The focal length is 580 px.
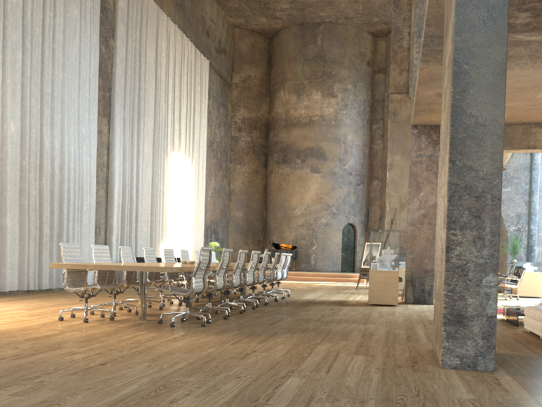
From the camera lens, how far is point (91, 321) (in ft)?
25.0

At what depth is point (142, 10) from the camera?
1810 centimetres

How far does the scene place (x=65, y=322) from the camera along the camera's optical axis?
7.47m

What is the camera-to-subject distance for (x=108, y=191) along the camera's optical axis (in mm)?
16175

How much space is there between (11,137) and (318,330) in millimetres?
7995

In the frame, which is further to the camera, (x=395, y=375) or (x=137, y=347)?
(x=137, y=347)

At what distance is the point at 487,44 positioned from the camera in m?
5.01

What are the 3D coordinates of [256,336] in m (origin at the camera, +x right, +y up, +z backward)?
(-0.17, -1.52, -6.57)

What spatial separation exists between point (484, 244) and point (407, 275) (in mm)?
7718

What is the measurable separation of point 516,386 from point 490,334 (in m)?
0.66

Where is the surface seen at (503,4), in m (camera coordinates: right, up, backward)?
(1.95, 1.65, -5.02)

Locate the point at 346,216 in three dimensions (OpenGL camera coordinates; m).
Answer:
(3.45, -0.60, -26.69)

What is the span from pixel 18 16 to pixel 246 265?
22.7 feet

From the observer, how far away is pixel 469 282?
15.9 ft

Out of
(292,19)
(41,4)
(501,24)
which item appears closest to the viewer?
(501,24)

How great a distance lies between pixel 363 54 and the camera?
27.8m

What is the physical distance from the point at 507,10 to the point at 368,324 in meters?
4.57

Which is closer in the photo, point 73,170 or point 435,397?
point 435,397

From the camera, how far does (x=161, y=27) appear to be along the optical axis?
1944 cm

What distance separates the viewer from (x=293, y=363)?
489 centimetres

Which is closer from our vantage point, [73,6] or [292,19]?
[73,6]

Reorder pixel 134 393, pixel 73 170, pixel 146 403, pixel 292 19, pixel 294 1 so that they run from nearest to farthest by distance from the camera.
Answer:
1. pixel 146 403
2. pixel 134 393
3. pixel 73 170
4. pixel 294 1
5. pixel 292 19

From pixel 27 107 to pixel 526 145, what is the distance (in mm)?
10320
